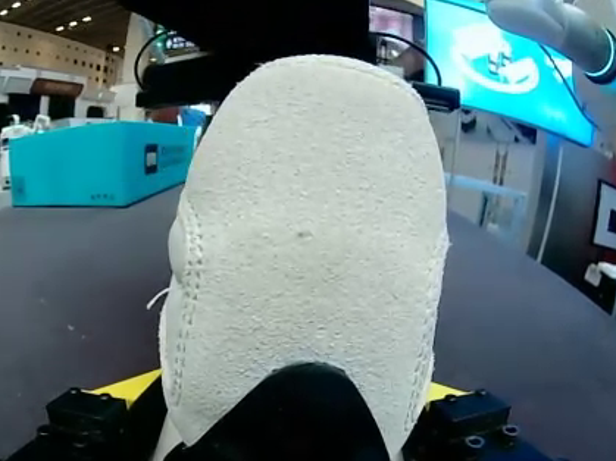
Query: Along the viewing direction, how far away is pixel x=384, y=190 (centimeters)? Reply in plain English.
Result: Looking through the camera, pixel x=384, y=190 is about 6.6 cm away.
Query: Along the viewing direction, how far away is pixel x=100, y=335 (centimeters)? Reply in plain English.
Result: Looking through the camera, pixel x=100, y=335 is about 14.1 cm away.
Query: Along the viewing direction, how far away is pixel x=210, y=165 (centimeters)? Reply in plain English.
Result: Looking through the camera, pixel x=210, y=165 is about 6.4 cm away.
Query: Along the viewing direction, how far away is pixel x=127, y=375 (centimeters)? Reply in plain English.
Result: Looking through the camera, pixel x=127, y=375 is about 11.8 cm away.
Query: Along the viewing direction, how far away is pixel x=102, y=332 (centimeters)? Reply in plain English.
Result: Looking through the camera, pixel x=102, y=332 is about 14.4 cm away.
